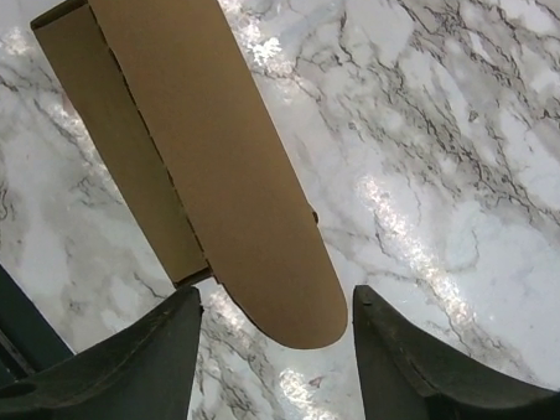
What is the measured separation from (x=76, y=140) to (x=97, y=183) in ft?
0.088

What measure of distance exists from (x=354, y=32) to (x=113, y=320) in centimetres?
21.8

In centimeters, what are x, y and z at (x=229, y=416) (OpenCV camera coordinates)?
(-3.1, 12.8, 29.6)

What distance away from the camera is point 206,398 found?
0.969ft

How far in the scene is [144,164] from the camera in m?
0.182

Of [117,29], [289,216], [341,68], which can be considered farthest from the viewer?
[341,68]

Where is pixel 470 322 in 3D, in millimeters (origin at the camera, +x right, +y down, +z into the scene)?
(116, 69, 290)

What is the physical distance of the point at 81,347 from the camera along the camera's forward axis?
0.293 m

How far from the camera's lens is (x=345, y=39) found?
0.275m

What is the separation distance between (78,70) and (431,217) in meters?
0.201

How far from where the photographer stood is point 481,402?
0.061 m

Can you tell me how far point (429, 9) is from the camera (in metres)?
0.273

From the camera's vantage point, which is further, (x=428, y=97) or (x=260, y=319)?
(x=428, y=97)

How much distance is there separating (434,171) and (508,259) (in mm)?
71

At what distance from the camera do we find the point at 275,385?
294 millimetres

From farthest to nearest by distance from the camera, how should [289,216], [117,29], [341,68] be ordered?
[341,68] → [289,216] → [117,29]

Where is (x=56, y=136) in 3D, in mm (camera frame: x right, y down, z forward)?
(-127, -41, 281)

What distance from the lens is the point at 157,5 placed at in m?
0.146

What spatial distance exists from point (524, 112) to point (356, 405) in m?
0.202

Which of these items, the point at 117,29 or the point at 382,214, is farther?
the point at 382,214

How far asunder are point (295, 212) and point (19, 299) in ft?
0.698

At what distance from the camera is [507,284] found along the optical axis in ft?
0.945
